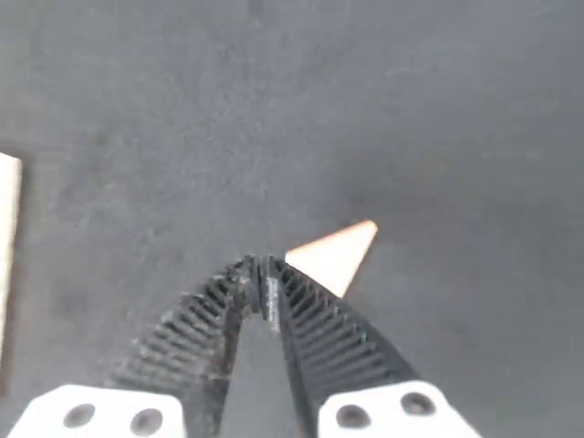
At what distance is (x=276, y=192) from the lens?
5.95 inches

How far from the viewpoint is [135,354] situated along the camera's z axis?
0.290ft

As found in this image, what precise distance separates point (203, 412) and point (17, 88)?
120mm

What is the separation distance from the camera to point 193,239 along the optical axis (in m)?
0.158

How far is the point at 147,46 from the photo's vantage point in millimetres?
132

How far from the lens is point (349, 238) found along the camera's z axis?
0.157 metres

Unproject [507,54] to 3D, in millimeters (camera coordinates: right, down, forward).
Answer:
(71, -51, 134)

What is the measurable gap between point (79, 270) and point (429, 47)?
0.150 meters

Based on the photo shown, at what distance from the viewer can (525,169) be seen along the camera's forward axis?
0.149 m

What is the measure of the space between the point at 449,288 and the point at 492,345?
36mm

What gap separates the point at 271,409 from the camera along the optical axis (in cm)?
18.9

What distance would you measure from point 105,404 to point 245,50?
0.347ft

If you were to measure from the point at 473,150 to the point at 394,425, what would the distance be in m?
0.106

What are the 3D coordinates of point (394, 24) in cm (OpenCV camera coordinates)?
(3.4, -5.9, 13.0)

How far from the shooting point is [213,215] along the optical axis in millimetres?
154

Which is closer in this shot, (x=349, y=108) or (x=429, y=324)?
(x=349, y=108)

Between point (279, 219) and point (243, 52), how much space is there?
0.195 feet

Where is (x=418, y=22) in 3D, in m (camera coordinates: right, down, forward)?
(0.041, -0.059, 0.130)

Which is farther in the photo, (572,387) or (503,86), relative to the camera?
(572,387)

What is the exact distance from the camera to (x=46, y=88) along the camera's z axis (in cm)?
13.7
